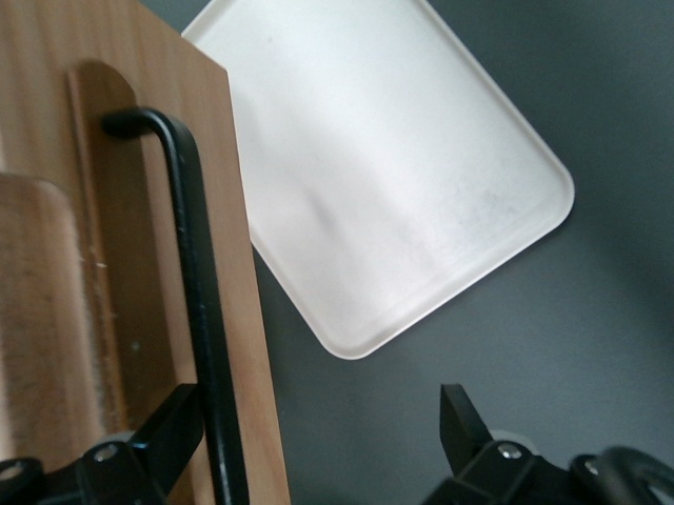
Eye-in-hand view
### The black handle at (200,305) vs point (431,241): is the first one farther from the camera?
No.

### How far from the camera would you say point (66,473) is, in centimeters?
About 9.7 centimeters.

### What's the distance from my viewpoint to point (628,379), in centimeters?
About 33.8 centimeters.

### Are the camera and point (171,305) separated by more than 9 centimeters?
Yes.

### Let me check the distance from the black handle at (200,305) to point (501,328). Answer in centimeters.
About 30.1 centimeters.

